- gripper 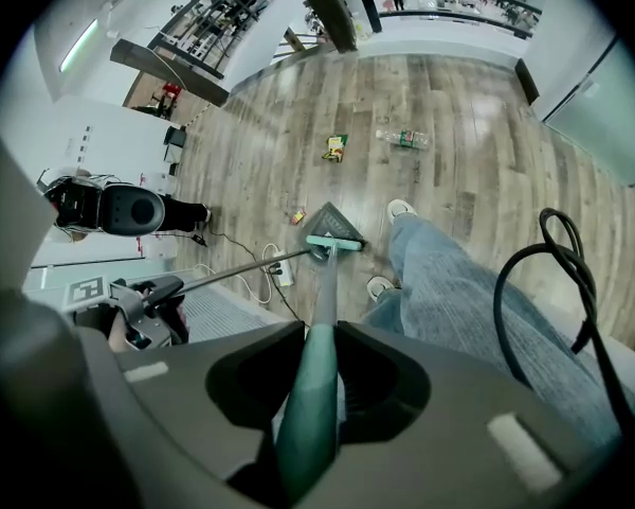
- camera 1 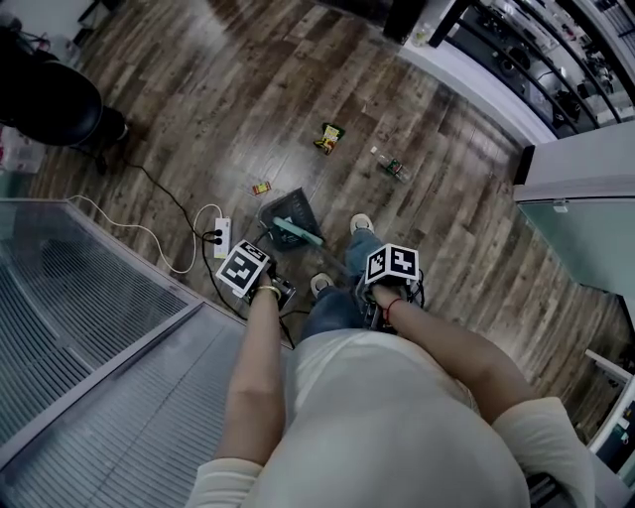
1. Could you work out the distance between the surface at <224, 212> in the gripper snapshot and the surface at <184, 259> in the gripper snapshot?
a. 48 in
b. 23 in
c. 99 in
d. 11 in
a.
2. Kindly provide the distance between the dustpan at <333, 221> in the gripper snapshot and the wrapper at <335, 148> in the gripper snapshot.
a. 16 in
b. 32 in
a.
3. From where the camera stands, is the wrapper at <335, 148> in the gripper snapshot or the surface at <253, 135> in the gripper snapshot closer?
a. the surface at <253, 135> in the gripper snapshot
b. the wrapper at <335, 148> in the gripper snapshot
b.
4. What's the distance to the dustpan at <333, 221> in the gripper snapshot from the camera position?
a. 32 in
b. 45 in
a.
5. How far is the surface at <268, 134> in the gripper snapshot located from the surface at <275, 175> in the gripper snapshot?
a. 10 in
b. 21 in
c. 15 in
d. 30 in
c.
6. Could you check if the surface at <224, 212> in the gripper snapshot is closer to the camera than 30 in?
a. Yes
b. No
b.
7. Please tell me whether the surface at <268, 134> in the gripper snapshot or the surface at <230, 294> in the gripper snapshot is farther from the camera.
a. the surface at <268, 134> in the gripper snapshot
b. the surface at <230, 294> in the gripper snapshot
b.
